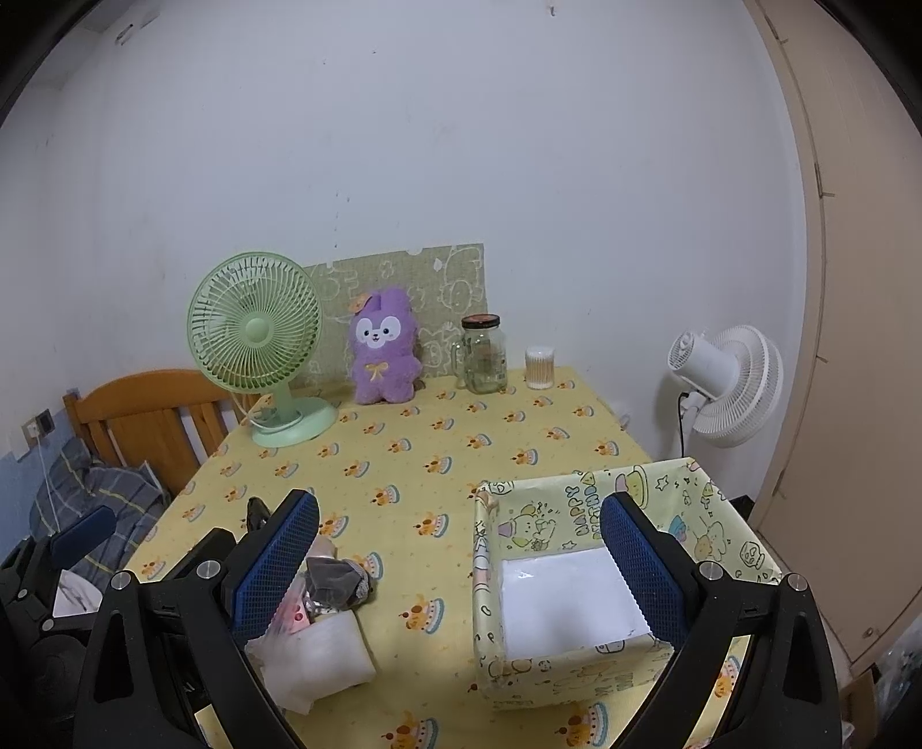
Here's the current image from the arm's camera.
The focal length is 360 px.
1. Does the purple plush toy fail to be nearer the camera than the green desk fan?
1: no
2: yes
2
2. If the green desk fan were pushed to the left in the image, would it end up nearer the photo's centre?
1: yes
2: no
2
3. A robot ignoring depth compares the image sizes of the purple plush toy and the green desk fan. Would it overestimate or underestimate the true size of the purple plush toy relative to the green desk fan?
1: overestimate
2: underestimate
2
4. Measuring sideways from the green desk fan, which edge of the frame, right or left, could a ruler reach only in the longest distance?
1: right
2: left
1
